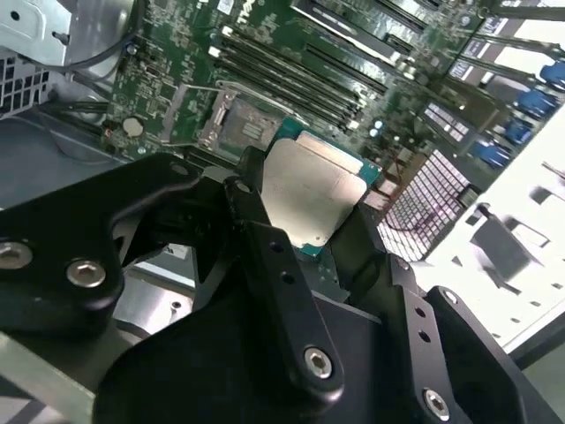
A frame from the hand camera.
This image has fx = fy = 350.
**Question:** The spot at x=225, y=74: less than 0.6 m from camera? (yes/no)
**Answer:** Yes.

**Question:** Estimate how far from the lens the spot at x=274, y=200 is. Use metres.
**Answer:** That's 0.152 m.

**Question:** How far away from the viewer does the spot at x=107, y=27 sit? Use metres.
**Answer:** I'd say 0.334 m.

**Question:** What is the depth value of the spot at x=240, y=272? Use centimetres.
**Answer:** Approximately 8.8 cm.

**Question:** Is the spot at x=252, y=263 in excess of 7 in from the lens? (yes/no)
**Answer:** No.

